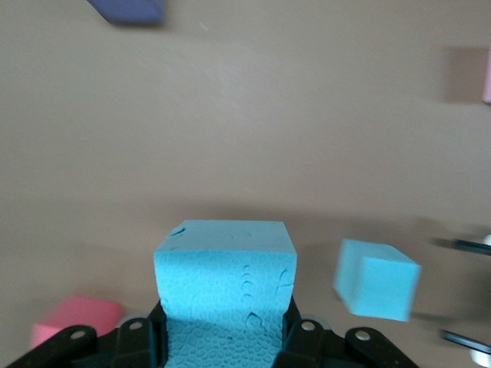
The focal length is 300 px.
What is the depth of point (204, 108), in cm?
32.3
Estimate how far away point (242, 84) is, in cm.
32.1
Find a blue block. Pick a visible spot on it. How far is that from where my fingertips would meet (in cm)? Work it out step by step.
Where the fingertips would meet: at (229, 299), depth ≈ 16.4 cm
Blue block: at (147, 11), depth ≈ 28.4 cm
Forward = object depth − fingertip depth = 28.4 − 16.4 = 12.0 cm
Right of the fingertips ≈ -8.6 cm
Down from the fingertips ≈ -23.1 cm
Straight-line distance = √(forward² + right² + down²) = √(12.0² + (-8.6)² + (-23.1)²) = 27.4 cm
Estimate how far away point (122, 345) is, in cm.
10.1
